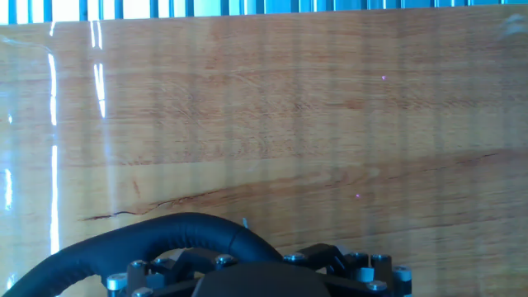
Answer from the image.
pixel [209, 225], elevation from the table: 9.6cm
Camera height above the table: 42.5cm
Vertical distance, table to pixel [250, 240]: 11.4cm
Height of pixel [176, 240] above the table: 9.3cm
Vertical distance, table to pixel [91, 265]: 10.1cm
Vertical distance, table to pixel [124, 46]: 0.0cm
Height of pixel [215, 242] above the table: 10.3cm
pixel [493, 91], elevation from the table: 0.0cm
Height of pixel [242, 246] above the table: 11.8cm
